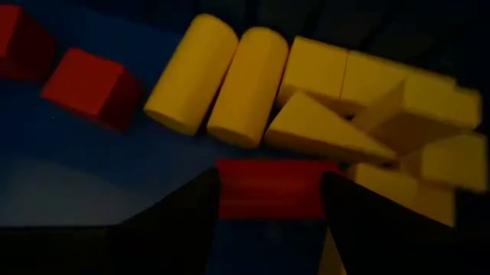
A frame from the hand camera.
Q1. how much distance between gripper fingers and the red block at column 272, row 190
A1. 0.5 cm

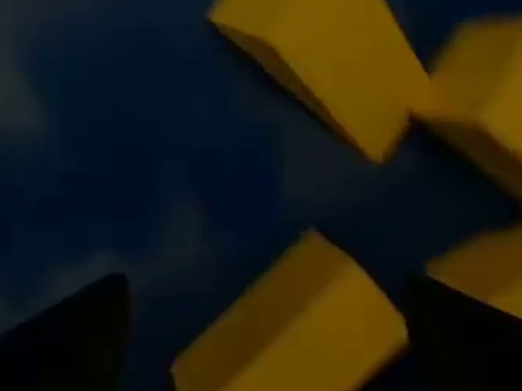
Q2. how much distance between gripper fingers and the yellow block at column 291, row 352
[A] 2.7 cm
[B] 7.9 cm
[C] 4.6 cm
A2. [A] 2.7 cm

